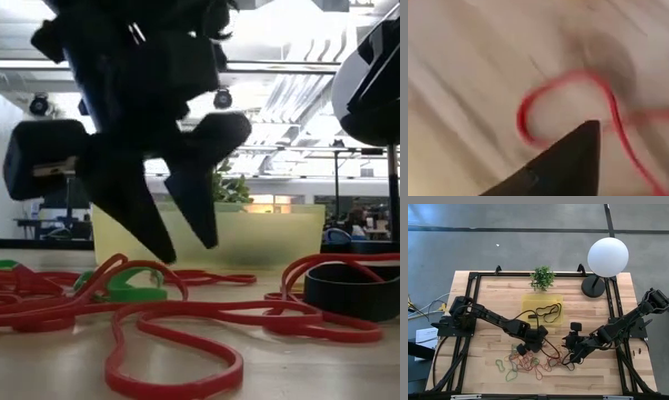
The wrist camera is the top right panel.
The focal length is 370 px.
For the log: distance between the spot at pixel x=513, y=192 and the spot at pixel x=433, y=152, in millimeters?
My estimate is 108 millimeters.
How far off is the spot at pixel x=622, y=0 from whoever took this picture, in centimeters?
I'd estimate 12.7 centimeters.
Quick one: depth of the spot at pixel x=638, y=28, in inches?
4.9 inches or so.
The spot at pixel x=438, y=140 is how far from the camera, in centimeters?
It's about 16.8 centimeters away.
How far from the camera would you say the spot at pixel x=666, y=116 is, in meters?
0.120 meters from the camera.
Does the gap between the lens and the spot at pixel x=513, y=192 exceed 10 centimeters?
No.
